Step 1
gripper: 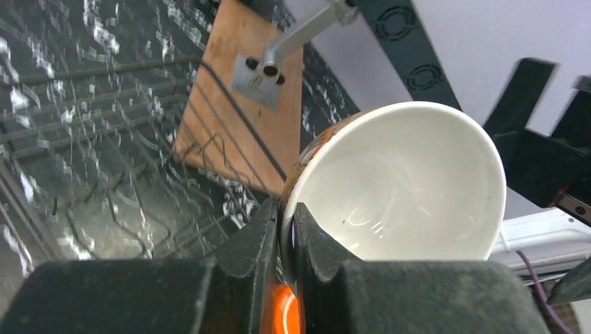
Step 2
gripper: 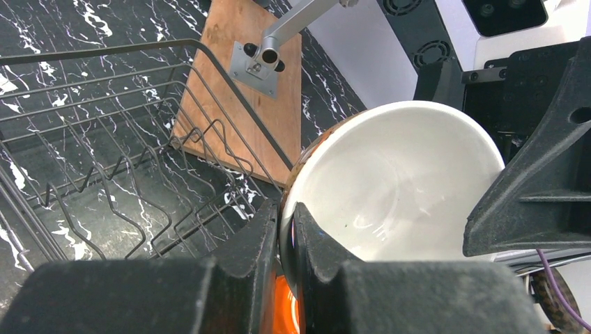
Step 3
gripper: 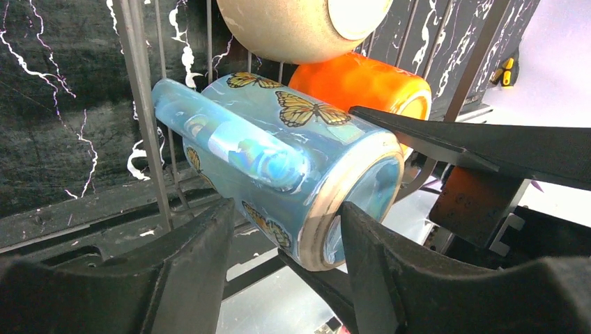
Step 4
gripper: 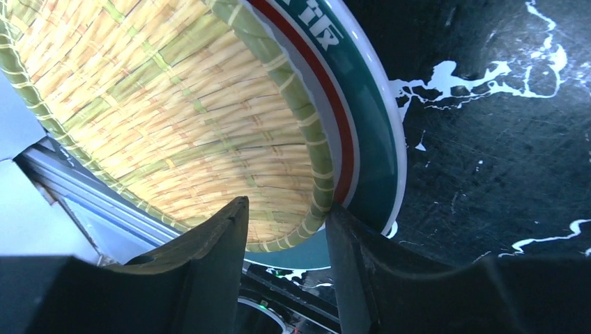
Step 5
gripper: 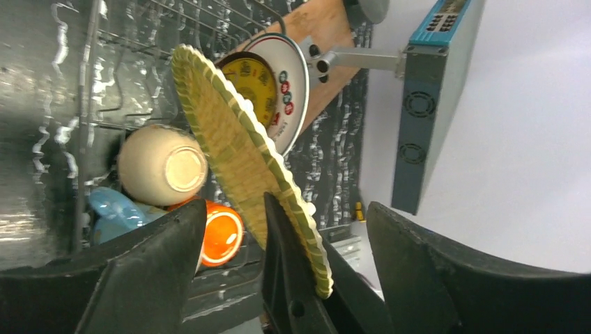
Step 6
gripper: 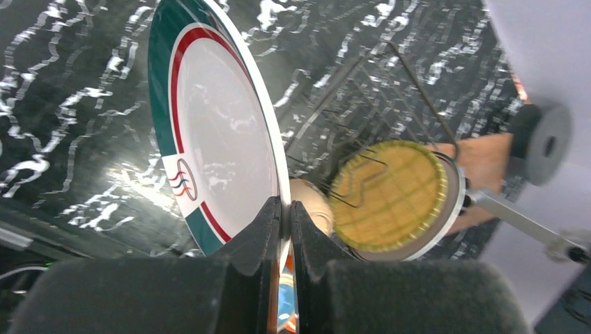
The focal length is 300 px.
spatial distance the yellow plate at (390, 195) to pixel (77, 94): 16.1 inches.
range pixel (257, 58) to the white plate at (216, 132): 10.0 inches.
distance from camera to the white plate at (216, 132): 7.2 inches.
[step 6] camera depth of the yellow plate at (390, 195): 17.1 inches.
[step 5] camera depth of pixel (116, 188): 15.9 inches.
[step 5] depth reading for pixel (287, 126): 16.1 inches.
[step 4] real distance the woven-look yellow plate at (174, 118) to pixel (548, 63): 5.5 inches.
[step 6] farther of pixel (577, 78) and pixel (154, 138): Pixel (577, 78).
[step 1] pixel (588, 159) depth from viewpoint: 7.9 inches.
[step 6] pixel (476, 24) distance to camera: 23.1 inches.
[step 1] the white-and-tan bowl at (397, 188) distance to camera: 6.6 inches.
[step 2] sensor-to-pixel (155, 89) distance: 17.3 inches.
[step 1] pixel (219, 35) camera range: 23.1 inches.
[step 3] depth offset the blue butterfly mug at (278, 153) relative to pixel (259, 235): -9.4 inches.
